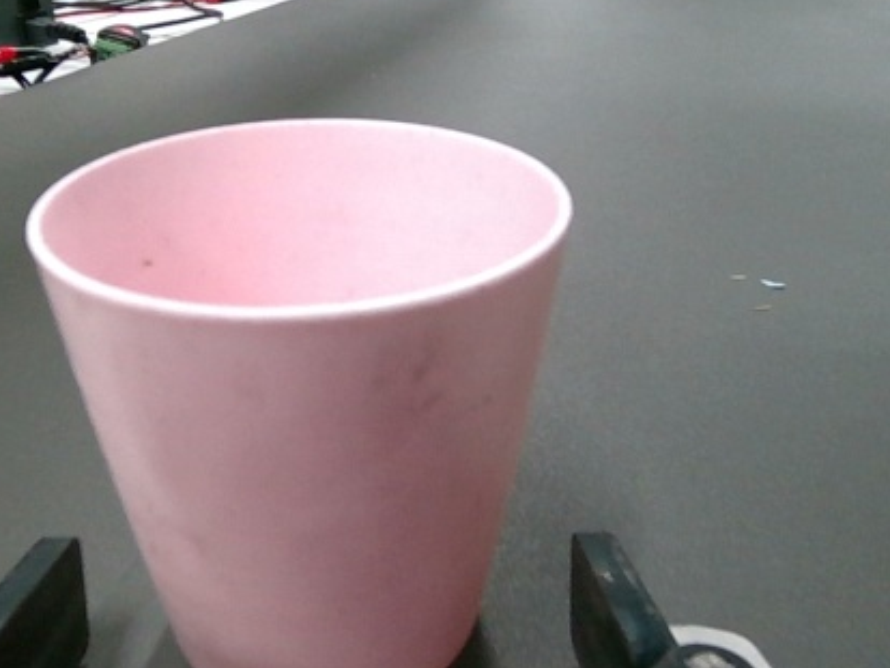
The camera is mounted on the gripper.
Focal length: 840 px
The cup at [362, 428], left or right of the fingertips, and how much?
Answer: right by 0.8cm
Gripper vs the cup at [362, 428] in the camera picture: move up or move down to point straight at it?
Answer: up
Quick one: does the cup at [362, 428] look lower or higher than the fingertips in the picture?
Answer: higher
